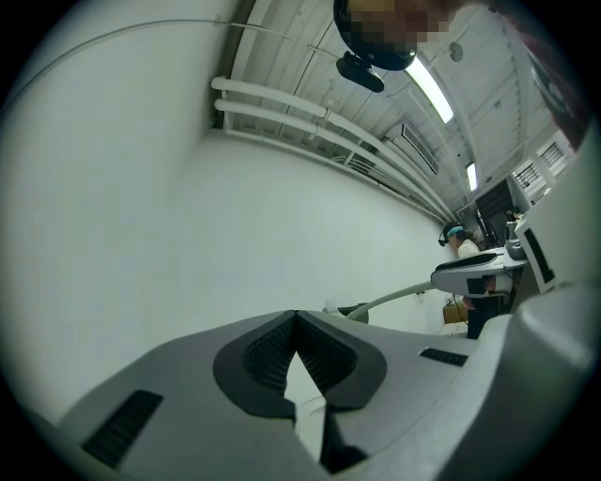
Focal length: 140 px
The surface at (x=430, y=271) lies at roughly 153.3 cm from the camera.
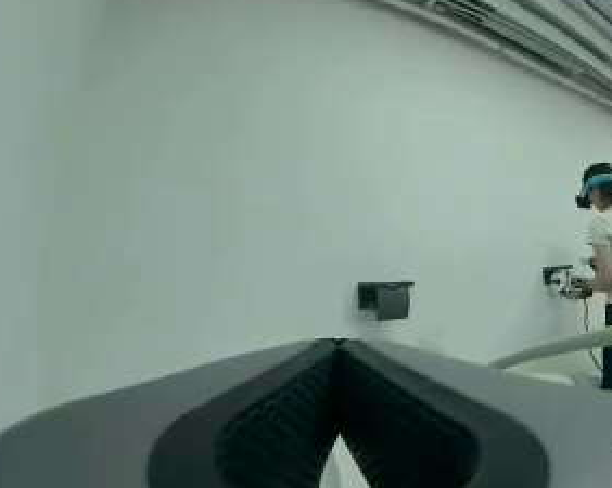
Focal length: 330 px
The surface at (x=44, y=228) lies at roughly 87.5 cm from the camera.
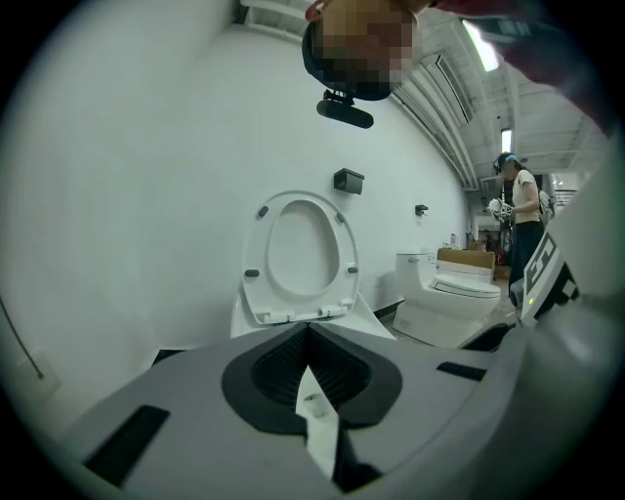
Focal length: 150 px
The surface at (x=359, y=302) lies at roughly 46.5 cm from the camera.
